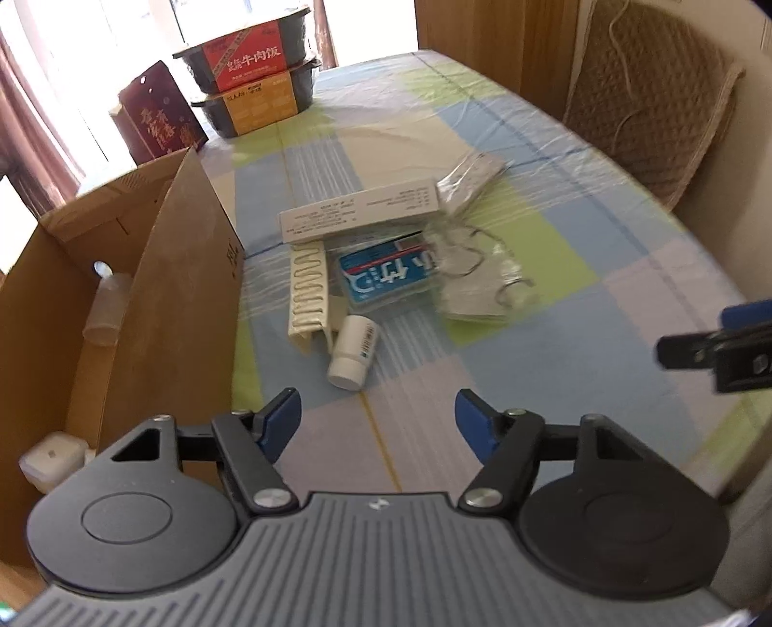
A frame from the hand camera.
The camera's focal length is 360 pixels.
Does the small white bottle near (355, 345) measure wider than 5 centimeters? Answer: no
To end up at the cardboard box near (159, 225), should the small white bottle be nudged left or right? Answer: left
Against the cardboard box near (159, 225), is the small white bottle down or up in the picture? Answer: down
